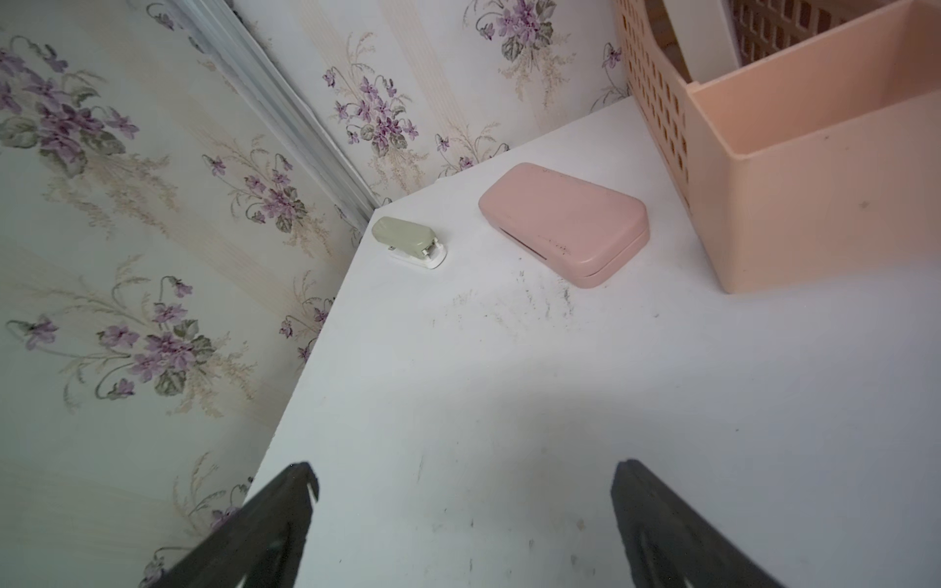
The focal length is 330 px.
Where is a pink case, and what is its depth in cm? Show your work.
Pixel: (580, 225)
Edge pixels: (537, 256), (590, 183)
Span in pixels = √((590 - 537)² + (256 - 183)²) = 90 px
True span ≈ 7.1 cm
Depth = focal length · true span / span in pixels = 330 · 7.1 / 90 = 26.0 cm
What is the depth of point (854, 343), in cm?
15.4
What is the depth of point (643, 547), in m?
0.082
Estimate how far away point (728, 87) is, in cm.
16.4
